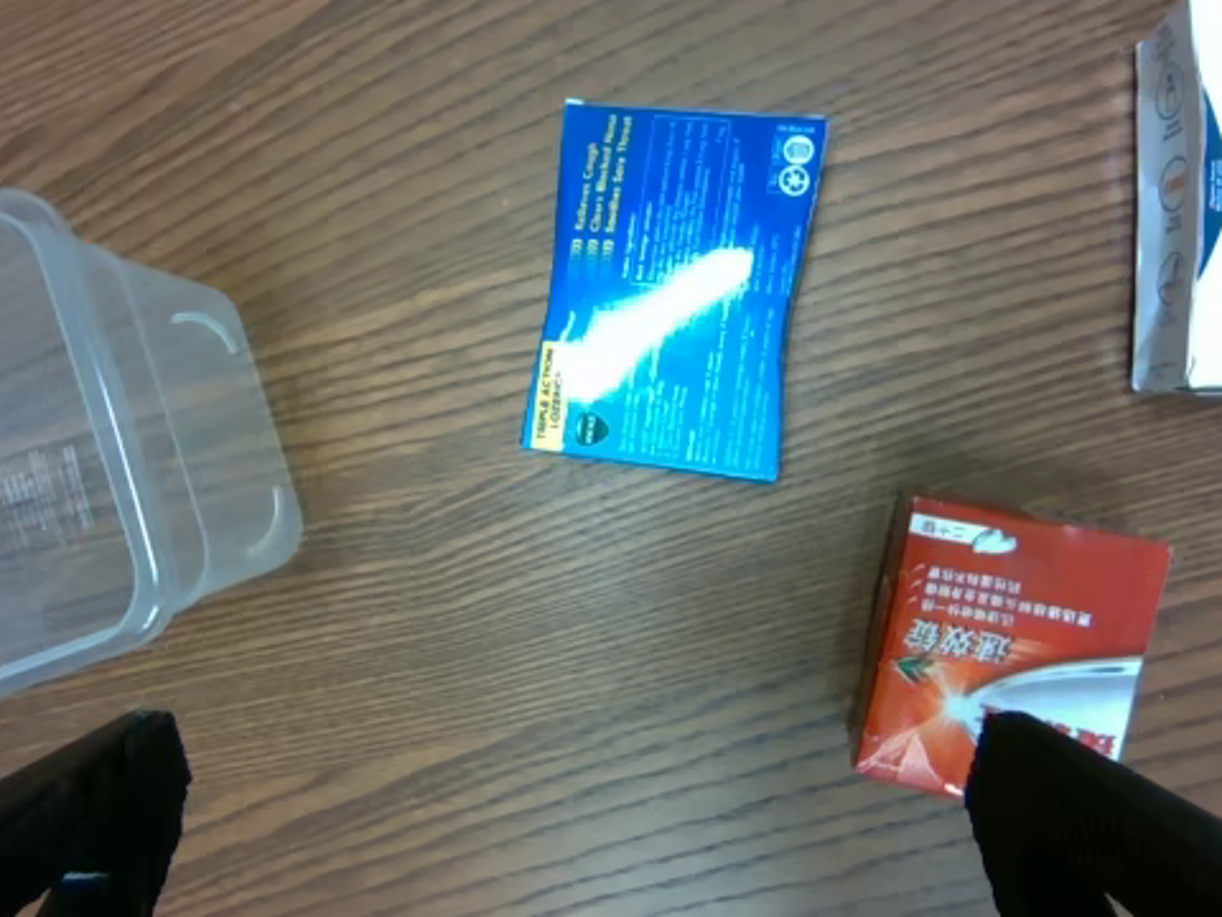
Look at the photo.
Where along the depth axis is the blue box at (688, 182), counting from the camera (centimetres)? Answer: Roughly 25.3 cm.
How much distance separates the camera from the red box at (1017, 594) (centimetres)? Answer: Looks like 23.6 cm.
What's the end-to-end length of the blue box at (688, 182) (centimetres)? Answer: 11.0 cm or so.
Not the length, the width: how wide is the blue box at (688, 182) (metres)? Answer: I'd say 0.073 m.
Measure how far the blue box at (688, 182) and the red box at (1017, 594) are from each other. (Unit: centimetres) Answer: The distance is about 15.5 cm.
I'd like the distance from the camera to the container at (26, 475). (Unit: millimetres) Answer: I'd estimate 345 mm.
